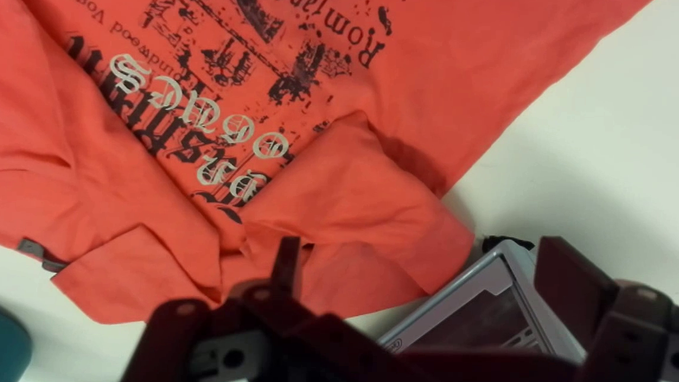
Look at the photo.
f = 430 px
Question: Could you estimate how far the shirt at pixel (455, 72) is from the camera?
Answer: 30.1 cm

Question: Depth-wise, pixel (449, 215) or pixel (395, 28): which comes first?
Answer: pixel (395, 28)

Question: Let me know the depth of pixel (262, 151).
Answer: 32.7 cm

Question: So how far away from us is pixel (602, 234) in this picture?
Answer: 38.0 cm

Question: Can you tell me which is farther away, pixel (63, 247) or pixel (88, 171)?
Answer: pixel (63, 247)

